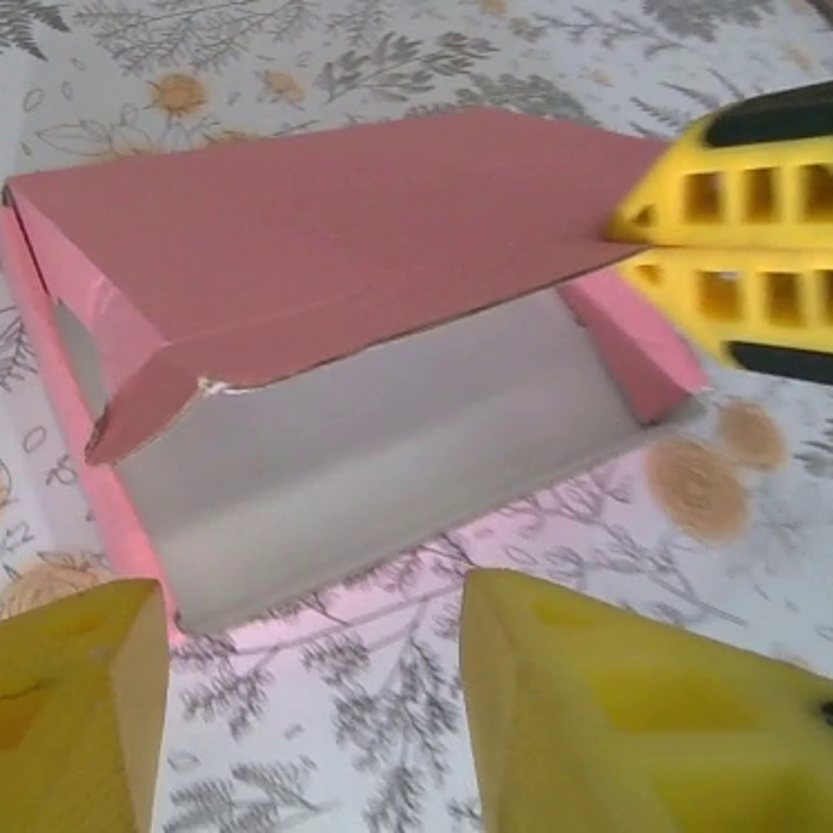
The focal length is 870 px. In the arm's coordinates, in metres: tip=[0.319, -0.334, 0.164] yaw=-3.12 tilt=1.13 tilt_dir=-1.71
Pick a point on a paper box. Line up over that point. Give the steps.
Paper box: at (315, 348)
Where the gripper would land: (127, 801)
Gap right in the picture ≈ 0.008 m
Gap up in the picture ≈ 0.052 m
Picture right, in the arm's axes = (cos(yaw), sin(yaw)) = (cos(-3.12), sin(-3.12)) = (-1.000, -0.022)
Picture up, in the arm's axes = (-sin(yaw), cos(yaw)) = (0.022, -1.000)
Move = gap right × picture right + gap up × picture up = 0.008 × (-1.000, -0.022) + 0.052 × (0.022, -1.000) = (-0.007, -0.052) m
Goal = tip + move = (0.319, -0.334) + (-0.007, -0.052) = (0.312, -0.386) m
Distance to move = √((-0.007)² + (-0.052)²) = 0.052 m
Lined up before moving (within 0.02 m)? 0.052 ≥ 0.02, so no
